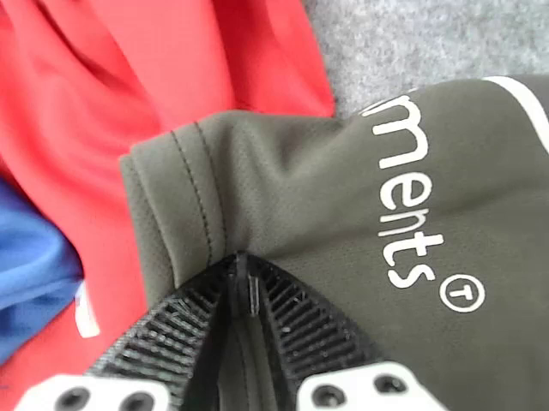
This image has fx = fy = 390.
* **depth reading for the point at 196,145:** 11 centimeters
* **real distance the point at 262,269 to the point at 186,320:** 3 centimeters
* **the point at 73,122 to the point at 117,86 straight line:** 2 centimeters
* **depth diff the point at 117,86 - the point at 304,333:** 4 centimeters
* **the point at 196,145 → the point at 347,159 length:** 4 centimeters
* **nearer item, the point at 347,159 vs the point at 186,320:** the point at 186,320
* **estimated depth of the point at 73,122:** 13 centimeters
